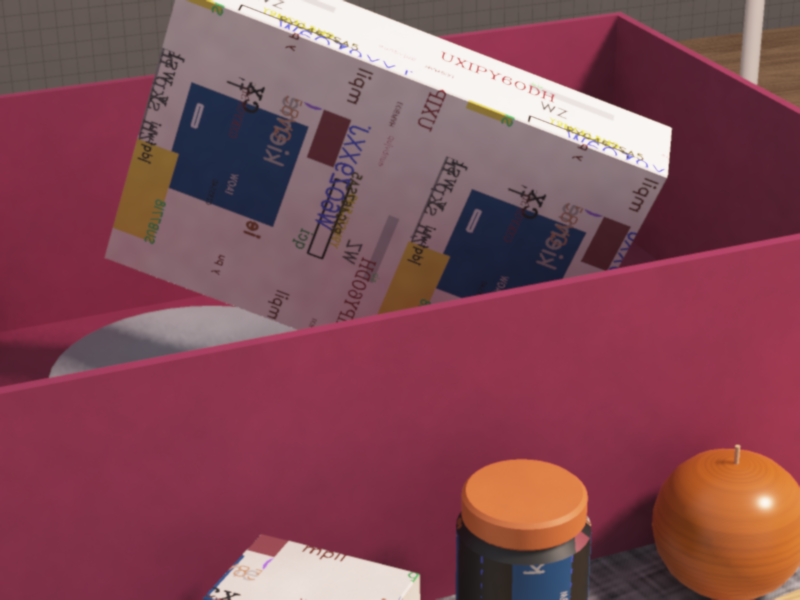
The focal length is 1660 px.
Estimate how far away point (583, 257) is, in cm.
95.0
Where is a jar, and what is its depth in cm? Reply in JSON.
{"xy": [523, 534], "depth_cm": 75.8}
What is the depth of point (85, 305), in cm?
116.1
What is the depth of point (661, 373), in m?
0.866
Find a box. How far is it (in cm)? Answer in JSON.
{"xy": [368, 167], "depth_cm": 93.8}
